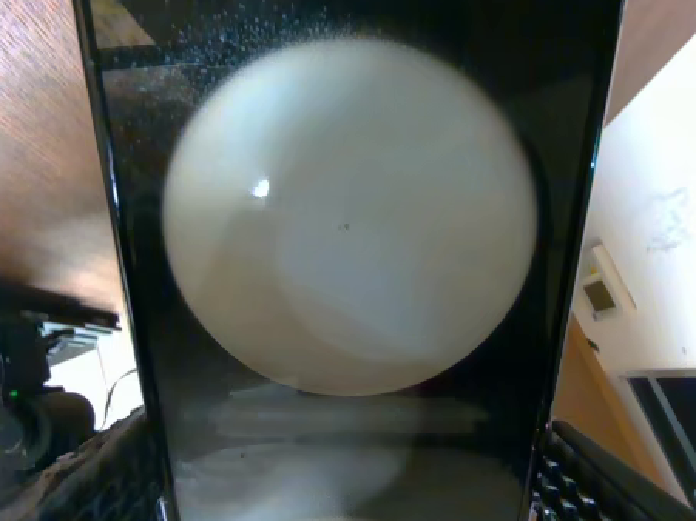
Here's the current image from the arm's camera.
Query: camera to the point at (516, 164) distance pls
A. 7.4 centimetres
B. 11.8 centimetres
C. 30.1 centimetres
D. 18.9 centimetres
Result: A.
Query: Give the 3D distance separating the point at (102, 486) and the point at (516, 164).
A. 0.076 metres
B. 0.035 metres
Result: A.
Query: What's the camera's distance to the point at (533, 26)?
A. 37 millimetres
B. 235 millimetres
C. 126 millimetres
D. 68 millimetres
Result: D.
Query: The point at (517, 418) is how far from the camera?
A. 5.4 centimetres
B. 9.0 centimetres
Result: B.
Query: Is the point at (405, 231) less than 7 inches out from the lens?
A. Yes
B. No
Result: A.
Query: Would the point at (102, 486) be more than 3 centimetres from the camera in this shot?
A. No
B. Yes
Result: B.
